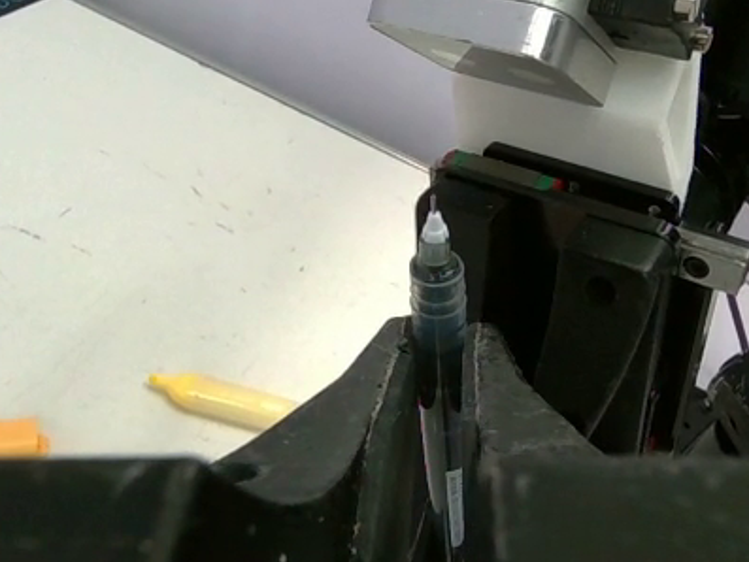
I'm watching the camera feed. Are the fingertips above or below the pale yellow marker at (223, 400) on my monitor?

Above.

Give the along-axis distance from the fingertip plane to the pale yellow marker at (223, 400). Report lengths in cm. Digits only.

13.9

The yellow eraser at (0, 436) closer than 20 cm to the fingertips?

No.

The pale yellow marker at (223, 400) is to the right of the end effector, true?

No.

